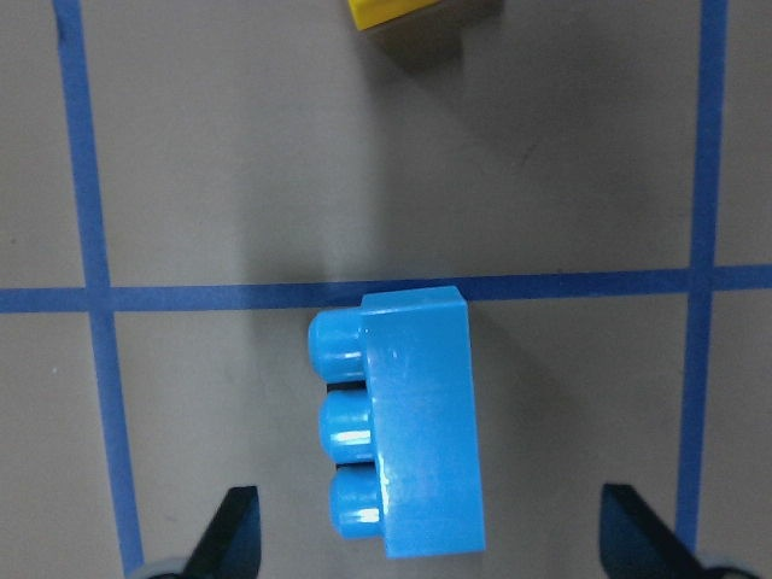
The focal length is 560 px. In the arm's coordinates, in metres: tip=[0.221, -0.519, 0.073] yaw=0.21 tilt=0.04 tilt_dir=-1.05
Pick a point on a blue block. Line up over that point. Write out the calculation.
Blue block: at (403, 433)
Going straight down, the gripper lands at: (424, 441)
Gap right in the picture ≈ -0.008 m
Gap up in the picture ≈ 0.003 m
Picture right, in the arm's axes = (cos(yaw), sin(yaw)) = (cos(0.21), sin(0.21)) = (0.978, 0.208)
Picture up, in the arm's axes = (-sin(yaw), cos(yaw)) = (-0.208, 0.978)
Move = gap right · picture right + gap up · picture up = -0.008 · (0.978, 0.208) + 0.003 · (-0.208, 0.978) = (-0.008, 0.001) m
Target = tip + move = (0.221, -0.519) + (-0.008, 0.001) = (0.213, -0.518) m
Distance to move = √((-0.008)² + 0.001²) = 0.008 m
Lined up to begin with (within 0.02 m)? 0.008 < 0.02, so yes
